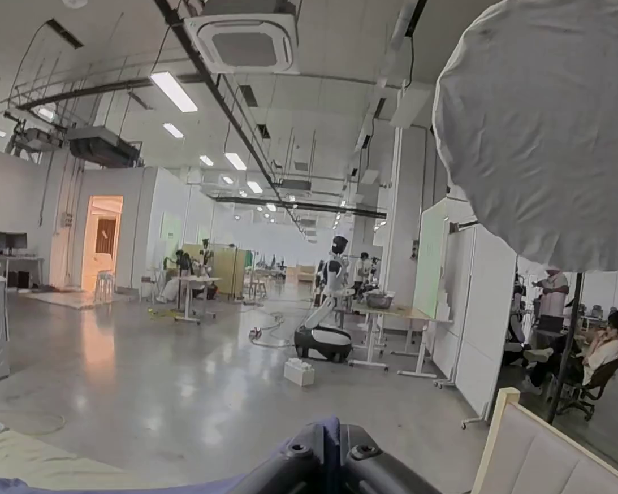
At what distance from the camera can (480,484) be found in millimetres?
709

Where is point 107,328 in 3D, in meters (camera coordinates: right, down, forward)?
(-2.992, 1.092, 4.037)

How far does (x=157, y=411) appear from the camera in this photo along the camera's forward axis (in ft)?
6.649

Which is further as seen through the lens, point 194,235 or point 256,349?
point 194,235

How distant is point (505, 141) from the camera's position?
2.400ft

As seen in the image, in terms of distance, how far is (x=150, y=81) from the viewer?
14.115 ft

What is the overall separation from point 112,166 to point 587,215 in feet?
27.565

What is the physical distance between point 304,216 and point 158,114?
15.921 ft

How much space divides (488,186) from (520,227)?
16.1 centimetres

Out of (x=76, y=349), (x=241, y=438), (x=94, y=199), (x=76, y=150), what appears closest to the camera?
(x=241, y=438)

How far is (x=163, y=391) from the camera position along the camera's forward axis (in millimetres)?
2386

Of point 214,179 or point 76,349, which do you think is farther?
point 214,179

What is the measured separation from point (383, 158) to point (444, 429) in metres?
6.459

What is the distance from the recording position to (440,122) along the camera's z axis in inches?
32.63

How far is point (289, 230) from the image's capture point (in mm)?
7735

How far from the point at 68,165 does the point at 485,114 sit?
341.85 inches

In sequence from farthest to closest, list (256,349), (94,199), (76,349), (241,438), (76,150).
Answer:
(94,199)
(76,150)
(256,349)
(76,349)
(241,438)

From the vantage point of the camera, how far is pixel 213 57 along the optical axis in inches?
119.28

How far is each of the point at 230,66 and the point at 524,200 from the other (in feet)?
11.242

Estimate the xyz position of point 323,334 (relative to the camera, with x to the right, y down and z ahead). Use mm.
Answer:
(174, 1062, 3783)

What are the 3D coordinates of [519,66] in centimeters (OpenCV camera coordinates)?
(49.2, -46.0, 59.5)

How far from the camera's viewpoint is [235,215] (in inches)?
302.32

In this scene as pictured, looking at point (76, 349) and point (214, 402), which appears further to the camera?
point (76, 349)
